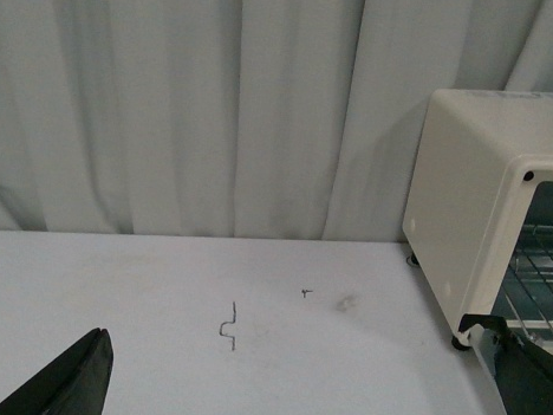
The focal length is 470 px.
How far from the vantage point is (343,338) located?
0.47 m

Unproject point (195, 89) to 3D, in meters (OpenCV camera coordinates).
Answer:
(-0.087, -0.127, 0.511)

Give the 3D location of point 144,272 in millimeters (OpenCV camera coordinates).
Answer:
(-154, 76, 540)

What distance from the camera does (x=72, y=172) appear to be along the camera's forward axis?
552 millimetres

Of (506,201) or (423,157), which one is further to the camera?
(423,157)

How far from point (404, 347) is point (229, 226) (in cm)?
26.1

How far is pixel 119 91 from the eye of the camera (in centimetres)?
50.4

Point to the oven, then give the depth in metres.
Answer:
(488, 214), 0.381 metres

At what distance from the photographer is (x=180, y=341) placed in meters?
0.45

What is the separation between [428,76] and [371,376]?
30.9 cm

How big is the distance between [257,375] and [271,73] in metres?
0.30

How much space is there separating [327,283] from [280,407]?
0.18 m

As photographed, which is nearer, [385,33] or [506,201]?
[506,201]

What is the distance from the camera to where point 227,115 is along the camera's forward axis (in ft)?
1.73

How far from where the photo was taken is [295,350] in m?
0.45

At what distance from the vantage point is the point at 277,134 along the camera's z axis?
535 mm

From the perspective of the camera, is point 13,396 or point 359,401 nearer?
point 13,396

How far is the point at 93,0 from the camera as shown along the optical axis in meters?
0.47
